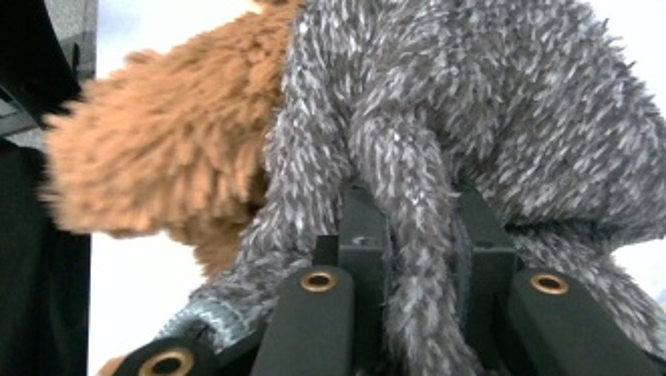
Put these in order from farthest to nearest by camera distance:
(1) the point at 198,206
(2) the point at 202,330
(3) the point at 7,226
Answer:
(3) the point at 7,226
(1) the point at 198,206
(2) the point at 202,330

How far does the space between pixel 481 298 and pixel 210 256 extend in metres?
0.125

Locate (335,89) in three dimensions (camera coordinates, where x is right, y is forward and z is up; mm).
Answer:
(1, 102, 23)

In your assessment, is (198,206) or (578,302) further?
(198,206)

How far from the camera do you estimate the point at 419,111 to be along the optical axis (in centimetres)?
8.9

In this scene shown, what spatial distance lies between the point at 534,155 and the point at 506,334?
0.041 m

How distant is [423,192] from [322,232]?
0.084 feet

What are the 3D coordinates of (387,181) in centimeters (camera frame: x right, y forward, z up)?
(1.1, 8.6, 0.1)

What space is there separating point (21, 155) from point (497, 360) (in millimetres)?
404

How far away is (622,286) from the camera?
0.088 meters

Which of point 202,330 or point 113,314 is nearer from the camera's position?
point 202,330

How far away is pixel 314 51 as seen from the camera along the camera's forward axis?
0.104 m

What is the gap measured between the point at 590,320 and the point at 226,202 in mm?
126

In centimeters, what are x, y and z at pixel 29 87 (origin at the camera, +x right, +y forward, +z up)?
(-32.5, 48.6, 10.8)

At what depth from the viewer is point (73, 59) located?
136.6 centimetres

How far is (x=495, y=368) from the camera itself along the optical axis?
0.077 meters

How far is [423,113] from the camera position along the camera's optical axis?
8.9 cm

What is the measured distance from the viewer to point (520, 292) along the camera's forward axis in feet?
0.222

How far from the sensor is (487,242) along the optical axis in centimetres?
7.5

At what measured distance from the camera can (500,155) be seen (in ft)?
0.312

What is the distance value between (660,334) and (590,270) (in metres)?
0.017

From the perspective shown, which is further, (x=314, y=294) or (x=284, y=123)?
(x=284, y=123)

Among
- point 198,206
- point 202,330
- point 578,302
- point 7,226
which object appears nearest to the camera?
point 578,302
